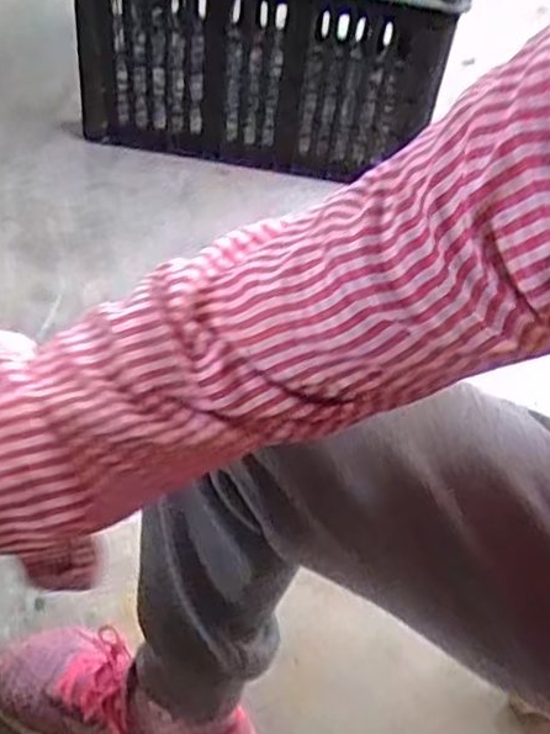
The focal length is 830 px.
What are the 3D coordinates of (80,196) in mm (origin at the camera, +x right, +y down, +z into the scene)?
(-260, -228, 1100)

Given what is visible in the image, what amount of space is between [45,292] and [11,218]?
14.2cm

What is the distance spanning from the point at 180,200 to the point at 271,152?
0.148 m

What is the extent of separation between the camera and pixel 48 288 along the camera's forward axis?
102.1 cm

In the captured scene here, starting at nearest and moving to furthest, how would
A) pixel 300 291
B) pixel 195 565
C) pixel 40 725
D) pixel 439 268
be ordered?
1. pixel 439 268
2. pixel 300 291
3. pixel 195 565
4. pixel 40 725

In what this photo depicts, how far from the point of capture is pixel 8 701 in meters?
0.709

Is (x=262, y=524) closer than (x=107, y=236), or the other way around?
(x=262, y=524)

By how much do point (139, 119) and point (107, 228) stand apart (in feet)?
0.648

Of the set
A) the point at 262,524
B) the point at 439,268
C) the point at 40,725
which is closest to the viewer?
the point at 439,268

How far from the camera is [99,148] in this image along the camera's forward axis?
1.126 metres

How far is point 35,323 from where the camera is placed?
0.984 meters

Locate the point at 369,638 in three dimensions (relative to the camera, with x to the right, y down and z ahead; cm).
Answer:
(8.8, 25.3, 79.6)

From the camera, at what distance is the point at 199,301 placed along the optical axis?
32.8 cm

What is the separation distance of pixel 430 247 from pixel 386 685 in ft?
2.011

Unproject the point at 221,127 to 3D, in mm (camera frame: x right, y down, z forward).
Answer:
(-77, -341, 1170)

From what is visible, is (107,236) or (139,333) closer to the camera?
(139,333)

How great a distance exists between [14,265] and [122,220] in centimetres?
15.6

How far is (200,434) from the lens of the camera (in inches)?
12.89

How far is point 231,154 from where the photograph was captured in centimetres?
116.2

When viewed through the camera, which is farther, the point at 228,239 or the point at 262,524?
the point at 262,524

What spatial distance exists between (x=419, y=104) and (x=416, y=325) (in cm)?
90.2

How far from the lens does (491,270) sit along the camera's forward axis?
0.237m

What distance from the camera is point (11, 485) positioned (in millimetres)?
328
